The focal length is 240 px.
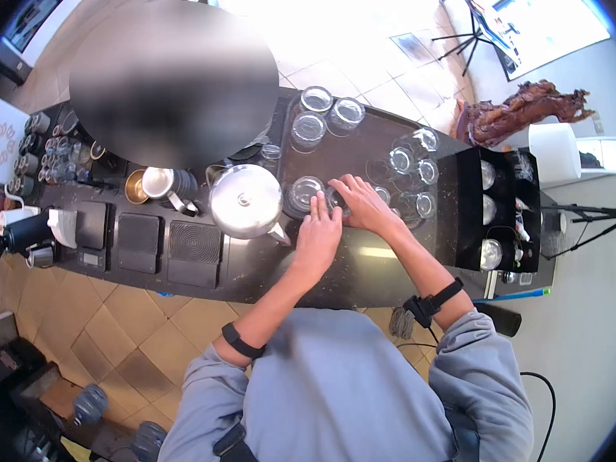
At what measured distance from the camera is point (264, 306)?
367 millimetres

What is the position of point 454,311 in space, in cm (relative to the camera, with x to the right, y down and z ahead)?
(25.8, 14.1, 34.5)

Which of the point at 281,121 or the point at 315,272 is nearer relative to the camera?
the point at 315,272

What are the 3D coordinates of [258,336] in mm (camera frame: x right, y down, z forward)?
(-80, 173, 358)

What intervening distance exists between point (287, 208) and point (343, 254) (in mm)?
211

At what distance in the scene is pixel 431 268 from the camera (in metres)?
0.373

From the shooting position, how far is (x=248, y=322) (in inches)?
14.06

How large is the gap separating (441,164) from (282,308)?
2.381 ft

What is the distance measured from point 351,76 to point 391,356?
187.8cm

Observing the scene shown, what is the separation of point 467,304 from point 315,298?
15.16 inches

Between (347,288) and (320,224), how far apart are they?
0.959 feet

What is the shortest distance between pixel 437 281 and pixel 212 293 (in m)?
0.508

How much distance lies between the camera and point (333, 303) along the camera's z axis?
62.8cm

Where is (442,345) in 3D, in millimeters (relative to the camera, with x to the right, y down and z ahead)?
(228, 193, 321)

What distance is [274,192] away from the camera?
376 millimetres

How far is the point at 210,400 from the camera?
0.253 meters

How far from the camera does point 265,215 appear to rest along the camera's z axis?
37.8 centimetres

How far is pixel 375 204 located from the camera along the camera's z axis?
17.39 inches

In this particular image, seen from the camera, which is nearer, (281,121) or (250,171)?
(250,171)

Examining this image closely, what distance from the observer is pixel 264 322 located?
0.364 metres
